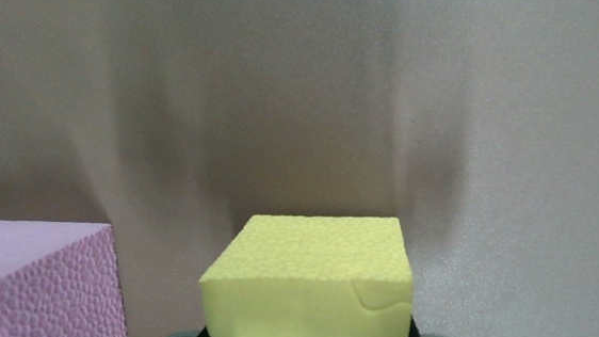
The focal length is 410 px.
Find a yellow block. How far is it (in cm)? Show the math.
Position in the image: (306, 293)
Endpoints: (207, 318), (409, 318)
Apparent size = 409 - 207 = 202 px
True size: about 5.7 cm
Depth = focal length * true size / apparent size = 410 * 5.7 / 202 = 11.6 cm
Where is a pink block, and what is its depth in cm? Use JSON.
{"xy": [60, 292], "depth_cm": 15.5}
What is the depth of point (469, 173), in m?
0.166
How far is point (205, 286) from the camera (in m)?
0.115
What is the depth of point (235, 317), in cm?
11.6
